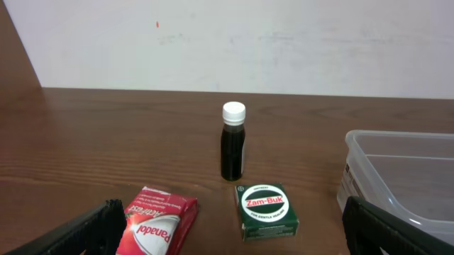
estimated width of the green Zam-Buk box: 62 mm.
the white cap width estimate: 28 mm.
